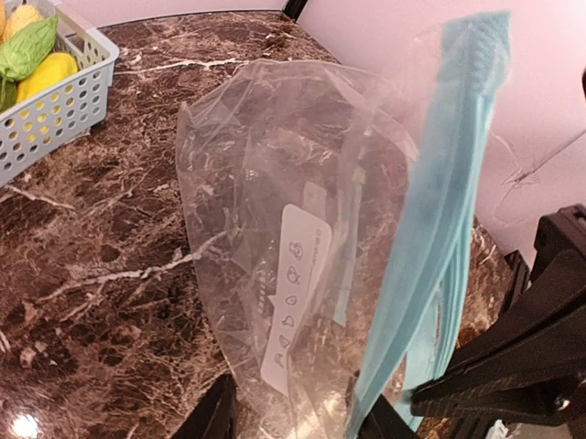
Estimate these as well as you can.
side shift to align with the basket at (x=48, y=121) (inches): 8.2 left
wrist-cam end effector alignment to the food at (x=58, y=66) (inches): 8.7 left, then 5.2 up
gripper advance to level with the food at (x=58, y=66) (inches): 7.8
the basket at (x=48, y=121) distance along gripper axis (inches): 6.4
